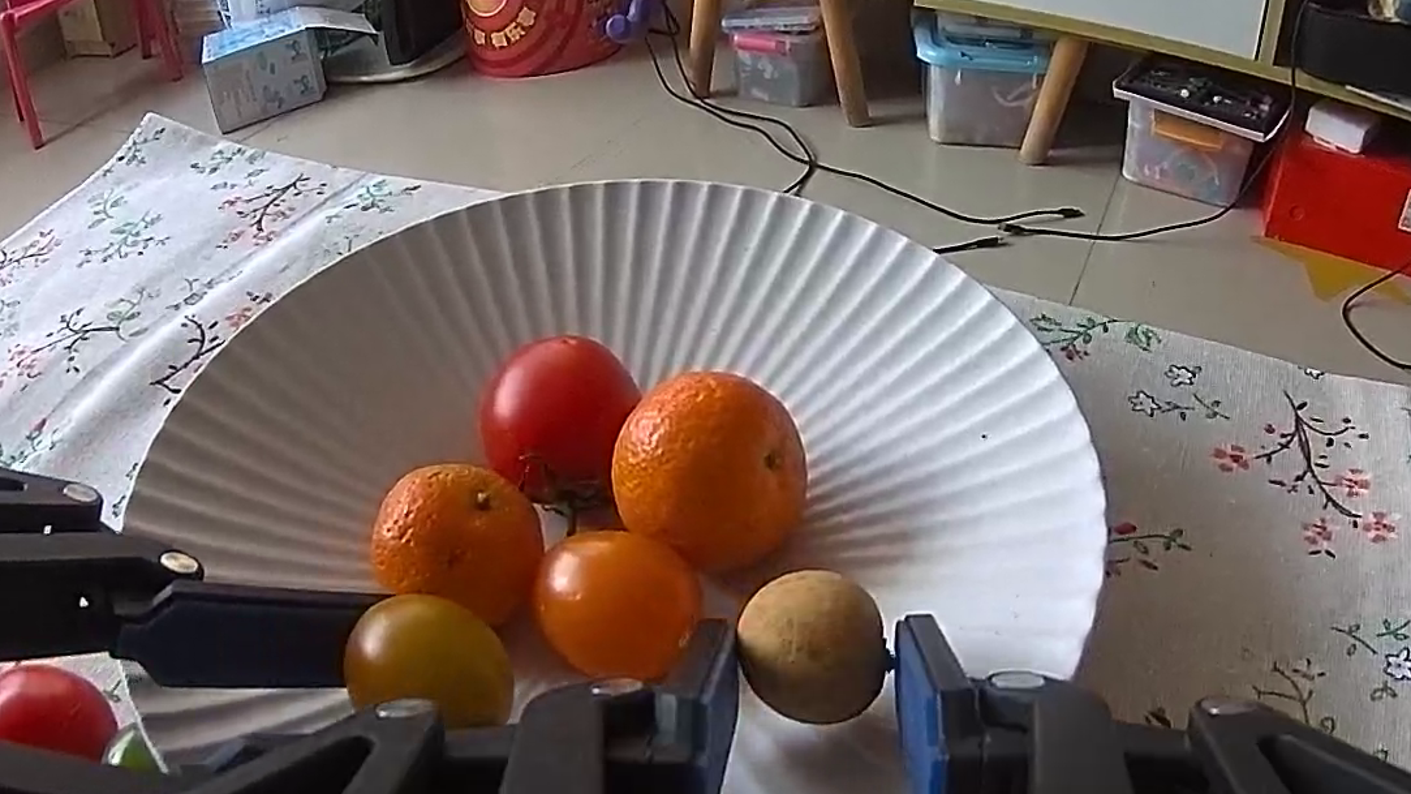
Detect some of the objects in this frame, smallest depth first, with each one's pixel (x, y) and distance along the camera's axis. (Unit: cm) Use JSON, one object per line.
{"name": "orange cherry tomato", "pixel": [611, 604], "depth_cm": 17.7}
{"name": "red tomato", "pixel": [553, 416], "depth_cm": 20.8}
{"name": "clear plastic storage box", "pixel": [1169, 150], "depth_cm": 100.1}
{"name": "clear plastic storage box", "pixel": [979, 93], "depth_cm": 107.1}
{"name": "clear plastic storage box", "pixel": [786, 69], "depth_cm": 115.0}

